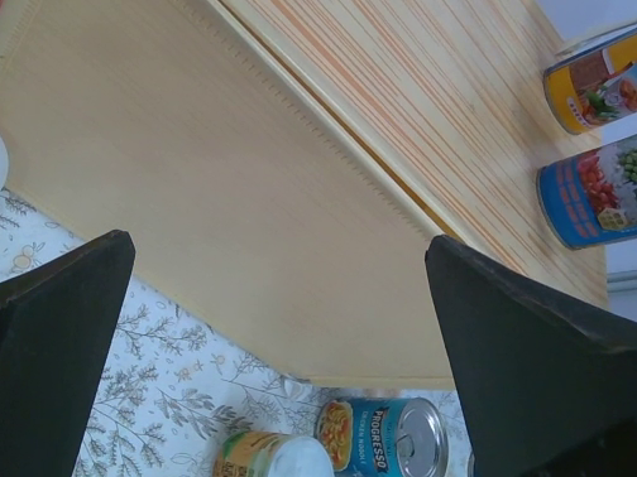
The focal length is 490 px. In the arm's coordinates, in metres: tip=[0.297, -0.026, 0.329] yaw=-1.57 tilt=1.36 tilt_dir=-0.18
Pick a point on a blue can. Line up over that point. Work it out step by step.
Blue can: at (374, 438)
Spot straight below the gripper: (239, 257)
Error right in the image ≈ 0.323 m
Error up in the image ≈ -0.077 m
Image right, in the arm's axes = (cos(yaw), sin(yaw)) = (cos(-1.57), sin(-1.57)) = (0.001, -1.000)
Image up, in the arm's axes = (-sin(yaw), cos(yaw)) = (1.000, 0.001)
Move = error right × image right + error up × image up = 0.323 × (0.001, -1.000) + (-0.077) × (1.000, 0.001) = (-0.077, -0.323) m
New position = tip + move = (0.297, -0.026) + (-0.077, -0.323) = (0.220, -0.349) m
Distance to move = √((-0.077)² + (-0.323)²) = 0.332 m
Already lined up (within 0.02 m)? 0.332 ≥ 0.02, so no
